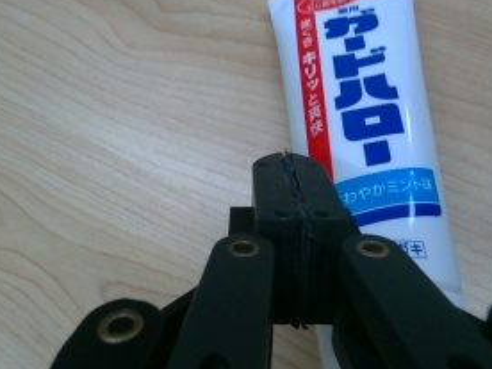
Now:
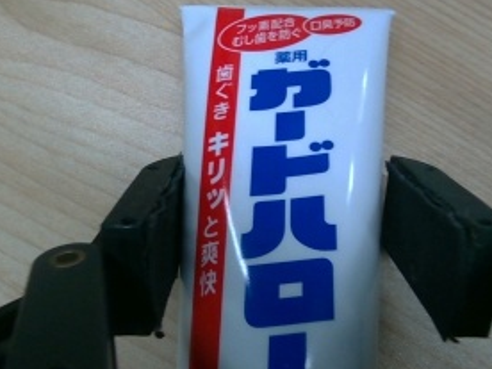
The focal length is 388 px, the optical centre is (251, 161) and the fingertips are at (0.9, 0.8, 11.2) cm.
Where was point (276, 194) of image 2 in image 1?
[352, 76]
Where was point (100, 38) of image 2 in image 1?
[212, 30]
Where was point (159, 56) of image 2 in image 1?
[254, 35]
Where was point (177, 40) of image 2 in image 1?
[265, 25]
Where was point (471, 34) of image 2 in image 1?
out of view
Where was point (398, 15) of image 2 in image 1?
out of view
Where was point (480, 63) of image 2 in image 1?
[484, 11]
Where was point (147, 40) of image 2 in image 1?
[243, 27]
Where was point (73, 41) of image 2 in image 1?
[194, 35]
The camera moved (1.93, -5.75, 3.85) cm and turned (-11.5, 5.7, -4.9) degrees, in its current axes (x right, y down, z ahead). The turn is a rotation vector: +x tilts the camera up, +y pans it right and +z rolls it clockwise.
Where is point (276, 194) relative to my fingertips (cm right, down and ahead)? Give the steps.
Match in image 1: (352, 76)
Lens distortion: small
With the camera's turn undone = (352, 76) rotated by (11.5, -5.7, 4.9) degrees = (327, 0)
Shift in y = 0 - 194 = -194 px
Pixels from centre = 0 - 161 = -161 px
Depth = (focal length * move down - pixels from centre * move ahead) / shift = (388 * (-5.75) - (-161) * 3.85) / (-194) = (-2231 - (-619.85)) / (-194) = -1611.15 / (-194) = 8.3 cm
Right of the camera = (x - centre x) * depth / focal length = (276 - 251) * 8.3 / 388 = 0.5 cm
Down from the camera = (y - centre y) * depth / focal length = (194 - 161) * 8.3 / 388 = 0.7 cm
Offset = (right, down, depth) - fingertips = (0.5, 0.7, 8.3) - (0.9, 0.8, 11.2) = (-0.4, -0.1, -2.9) cm
Between the fingers? maybe
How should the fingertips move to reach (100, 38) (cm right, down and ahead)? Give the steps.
Match in image 1: (212, 30)
Lens distortion: small
With the camera's turn undone = (212, 30) rotated by (11.5, -5.7, 4.9) degrees = (183, -72)
Shift in y = -72 - 38 = -110 px
Pixels from centre = -72 - 161 = -233 px
Depth = (focal length * move down - pixels from centre * move ahead) / shift = (388 * (-5.75) - (-233) * 3.85) / (-110) = (-2231 - (-897.05)) / (-110) = -1333.95 / (-110) = 12.1 cm
Right of the camera = (x - centre x) * depth / focal length = (100 - 251) * 12.1 / 388 = -4.7 cm
Down from the camera = (y - centre y) * depth / focal length = (38 - 161) * 12.1 / 388 = -3.8 cm
Offset = (right, down, depth) - fingertips = (-4.7, -3.8, 12.1) - (0.9, 0.8, 11.2) = (-5.6, -4.6, 0.9) cm
Between the fingers? no
